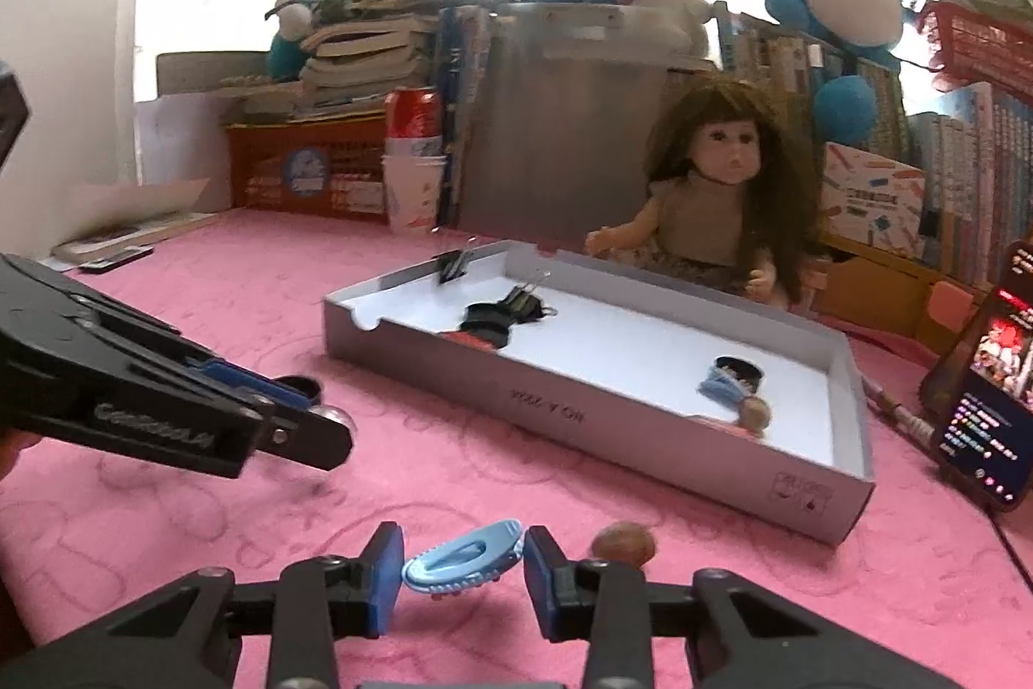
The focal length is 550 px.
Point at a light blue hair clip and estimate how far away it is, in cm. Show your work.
Pixel: (465, 565)
Edge pixels: (457, 537), (475, 587)
Size in pixels = sqrt((475 - 457)^2 + (587 - 537)^2) = 53 px
Real size ≈ 1.5 cm
Distance from the camera = focal length * real size / size in pixels = 550 * 1.5 / 53 = 15.6 cm
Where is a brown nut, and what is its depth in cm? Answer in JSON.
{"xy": [626, 543], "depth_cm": 17.6}
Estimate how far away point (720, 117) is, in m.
0.38
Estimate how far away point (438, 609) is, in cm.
16.6
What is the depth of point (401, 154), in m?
0.57
